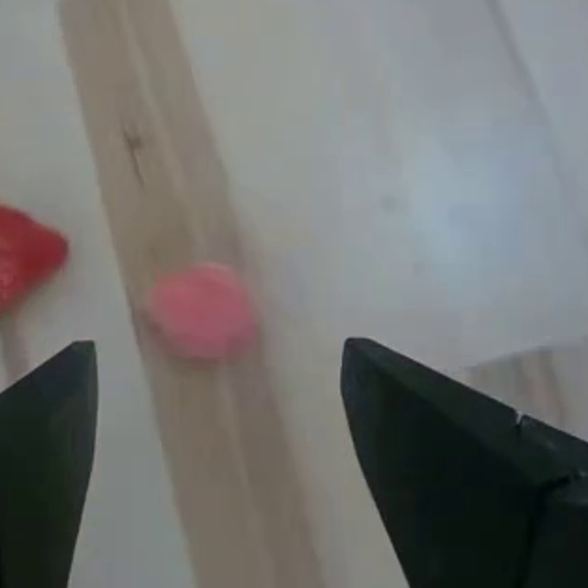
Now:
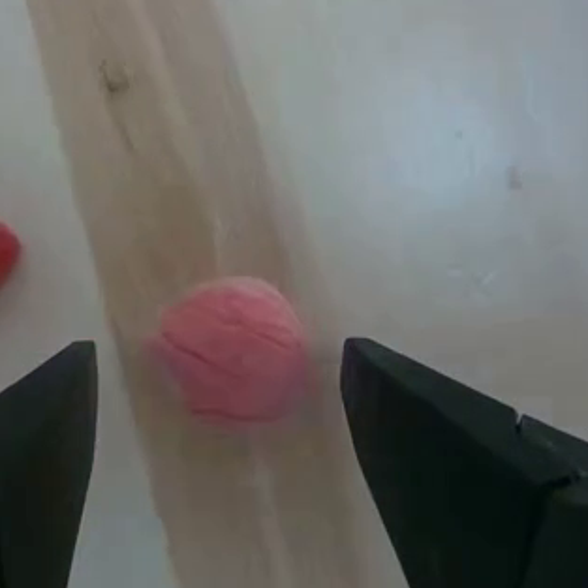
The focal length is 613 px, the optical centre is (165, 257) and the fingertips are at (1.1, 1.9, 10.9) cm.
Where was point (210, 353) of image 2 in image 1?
[190, 314]
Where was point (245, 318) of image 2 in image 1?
[213, 290]
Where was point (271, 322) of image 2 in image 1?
[230, 292]
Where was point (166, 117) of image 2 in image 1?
[165, 164]
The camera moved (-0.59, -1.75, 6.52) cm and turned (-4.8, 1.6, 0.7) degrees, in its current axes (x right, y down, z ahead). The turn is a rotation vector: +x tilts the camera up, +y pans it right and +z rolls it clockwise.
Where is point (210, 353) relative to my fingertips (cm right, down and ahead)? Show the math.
Match in image 1: (190, 314)
Lens distortion: small
Without the rotation = (190, 314) rotated by (4.8, -1.6, -0.7) degrees = (173, 262)
Parallax in y = 262 − 353 = -91 px
Pixels from centre = 262 − 257 = 5 px
Depth = (focal length × move down − pixels from centre × move ahead) ÷ parallax = (613 × (-1.75) − 5 × 6.52) ÷ (-91) = (-1072.75 − 32.6) ÷ (-91) = -1105.35 ÷ (-91) = 12.1 cm
Right of the camera = (x − centre x) × depth ÷ focal length = (210 − 165) × 12.1 ÷ 613 = 0.9 cm
Down from the camera = (y − centre y) × depth ÷ focal length = (353 − 257) × 12.1 ÷ 613 = 1.9 cm
From the fingertips = (right, down, depth) − fingertips = (0.9, 1.9, 12.1) − (1.1, 1.9, 10.9) = (-0.2, 0.0, 1.2) cm
If I closed now, would that point be between the fingertips? maybe
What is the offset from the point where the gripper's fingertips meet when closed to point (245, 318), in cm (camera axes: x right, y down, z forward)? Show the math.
Match in image 1: (213, 290)
Lens distortion: small
Without the rotation = (213, 290) rotated by (4.8, -1.6, -0.7) degrees = (196, 238)
Parallax in y = 238 − 318 = -80 px
Pixels from centre = 238 − 257 = -19 px
Depth = (focal length × move down − pixels from centre × move ahead) ÷ parallax = (613 × (-1.75) − (-19) × 6.52) ÷ (-80) = (-1072.75 − (-123.88)) ÷ (-80) = -948.87 ÷ (-80) = 11.9 cm
Right of the camera = (x − centre x) × depth ÷ focal length = (245 − 165) × 11.9 ÷ 613 = 1.6 cm
Down from the camera = (y − centre y) × depth ÷ focal length = (318 − 257) × 11.9 ÷ 613 = 1.2 cm
From the fingertips = (right, down, depth) − fingertips = (1.6, 1.2, 11.9) − (1.1, 1.9, 10.9) = (0.5, -0.7, 1.0) cm
If I closed now, would that point be between the fingertips? maybe
